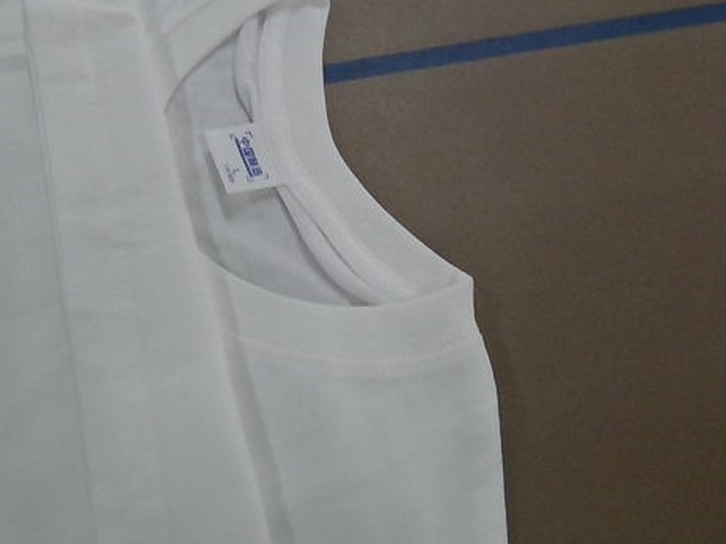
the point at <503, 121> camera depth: 0.311 m
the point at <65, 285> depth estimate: 0.263 m
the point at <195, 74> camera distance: 0.306 m
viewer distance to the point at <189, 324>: 0.261 m
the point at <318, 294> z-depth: 0.268 m
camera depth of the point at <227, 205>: 0.279 m
